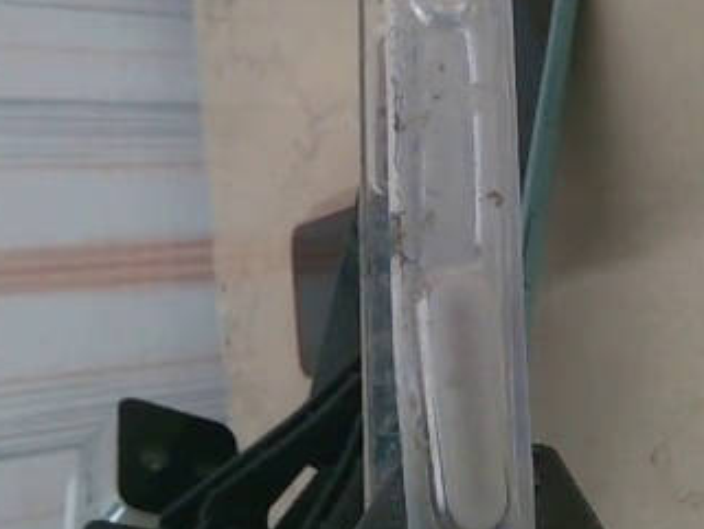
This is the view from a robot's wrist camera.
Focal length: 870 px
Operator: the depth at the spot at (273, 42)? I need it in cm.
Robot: 46.2
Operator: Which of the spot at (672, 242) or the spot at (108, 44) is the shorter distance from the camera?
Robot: spot at (672, 242)
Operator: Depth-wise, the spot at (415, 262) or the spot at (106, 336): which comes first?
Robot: spot at (415, 262)
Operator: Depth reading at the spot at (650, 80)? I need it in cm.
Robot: 20.2
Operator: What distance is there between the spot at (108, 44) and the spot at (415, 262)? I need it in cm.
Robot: 63.5
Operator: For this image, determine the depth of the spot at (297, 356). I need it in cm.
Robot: 45.4
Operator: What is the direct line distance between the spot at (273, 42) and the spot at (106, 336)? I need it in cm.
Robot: 27.0
